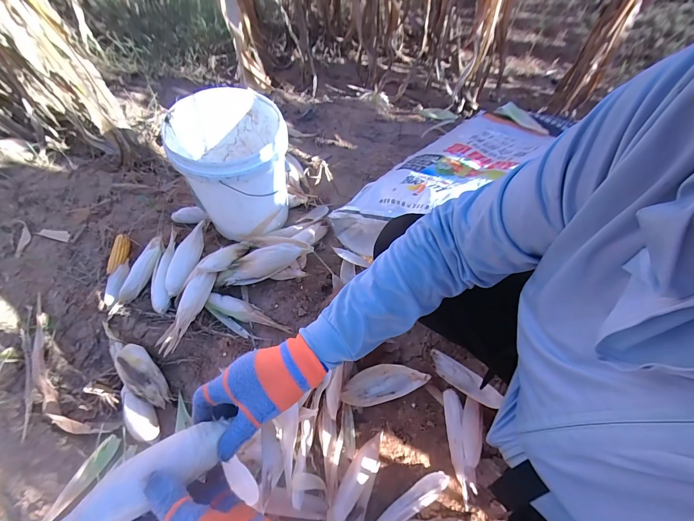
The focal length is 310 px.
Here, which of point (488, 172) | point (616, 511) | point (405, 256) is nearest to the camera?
point (616, 511)

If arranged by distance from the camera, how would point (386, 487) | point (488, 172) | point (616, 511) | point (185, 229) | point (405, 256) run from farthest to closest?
point (185, 229)
point (488, 172)
point (386, 487)
point (405, 256)
point (616, 511)

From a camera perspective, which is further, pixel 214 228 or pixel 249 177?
pixel 214 228

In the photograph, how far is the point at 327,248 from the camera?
95.7 centimetres

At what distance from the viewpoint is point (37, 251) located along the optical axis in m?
1.037

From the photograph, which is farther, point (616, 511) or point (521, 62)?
point (521, 62)

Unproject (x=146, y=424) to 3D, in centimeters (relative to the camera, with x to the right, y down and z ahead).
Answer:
(-47.2, 38.6, 72.0)

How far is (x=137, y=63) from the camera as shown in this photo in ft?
5.340

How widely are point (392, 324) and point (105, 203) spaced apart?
4.060 feet

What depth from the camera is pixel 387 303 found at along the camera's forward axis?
1.080 ft

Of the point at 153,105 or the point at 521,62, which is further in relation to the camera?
the point at 521,62

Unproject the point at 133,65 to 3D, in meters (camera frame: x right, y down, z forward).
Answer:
(-1.137, -1.038, 1.633)

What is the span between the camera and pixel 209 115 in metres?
0.821

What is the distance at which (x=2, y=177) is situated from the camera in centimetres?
123.1

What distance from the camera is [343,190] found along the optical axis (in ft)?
3.732

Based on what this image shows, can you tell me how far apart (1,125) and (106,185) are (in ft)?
2.178

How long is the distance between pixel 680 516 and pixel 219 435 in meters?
0.337

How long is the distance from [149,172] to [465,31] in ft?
6.034

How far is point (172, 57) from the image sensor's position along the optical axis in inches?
66.16

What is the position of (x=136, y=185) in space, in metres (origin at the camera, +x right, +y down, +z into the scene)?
(-0.756, -0.269, 1.104)

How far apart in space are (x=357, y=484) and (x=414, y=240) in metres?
0.565

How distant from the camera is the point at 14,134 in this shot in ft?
4.455

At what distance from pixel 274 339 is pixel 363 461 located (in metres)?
0.352
